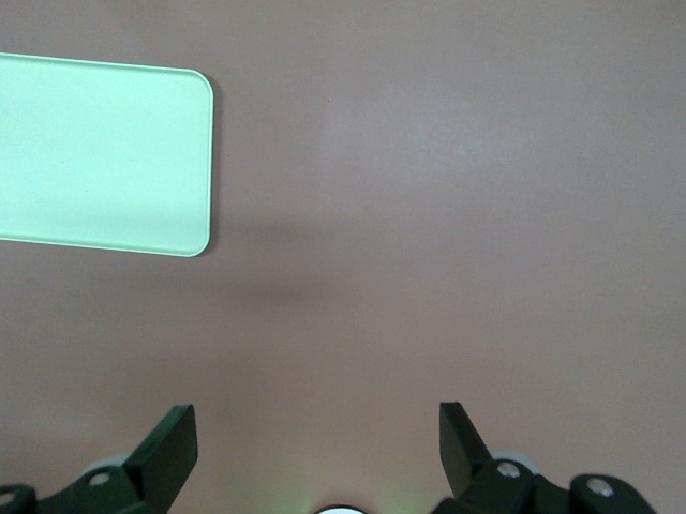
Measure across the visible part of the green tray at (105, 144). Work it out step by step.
Physical size ≈ 26.8 cm
Edges: (95, 247), (111, 63)
Size in pixels = √((111 − 95)² + (247 − 63)²) = 185 px
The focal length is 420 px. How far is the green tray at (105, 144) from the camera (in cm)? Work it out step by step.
Depth = focal length × physical size / size in pixels = 420 × 26.8 / 185 = 60.8 cm
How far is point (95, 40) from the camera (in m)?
0.576
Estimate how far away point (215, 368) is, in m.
0.665
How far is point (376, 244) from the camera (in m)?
0.616
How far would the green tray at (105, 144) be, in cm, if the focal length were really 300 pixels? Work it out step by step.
Depth = focal length × physical size / size in pixels = 300 × 26.8 / 185 = 43.5 cm
